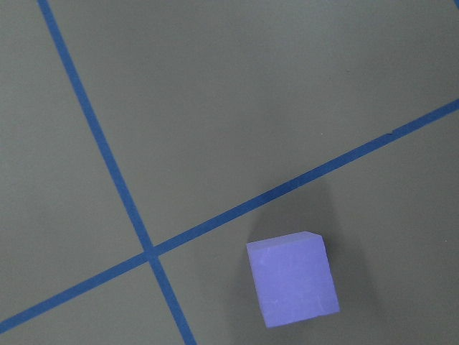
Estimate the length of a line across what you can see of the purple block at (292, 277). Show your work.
True size: about 5.2 cm
Opposite edges: (255, 286), (329, 269)
Size in pixels = sqrt((329 - 255)^2 + (286 - 269)^2) = 76 px
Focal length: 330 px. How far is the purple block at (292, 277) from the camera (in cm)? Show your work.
Depth = focal length * true size / size in pixels = 330 * 5.2 / 76 = 22.6 cm
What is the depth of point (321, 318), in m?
0.293
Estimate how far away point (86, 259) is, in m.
0.292
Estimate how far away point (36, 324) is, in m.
0.286
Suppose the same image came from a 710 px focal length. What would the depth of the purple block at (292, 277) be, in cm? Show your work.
Depth = focal length * true size / size in pixels = 710 * 5.2 / 76 = 48.6 cm
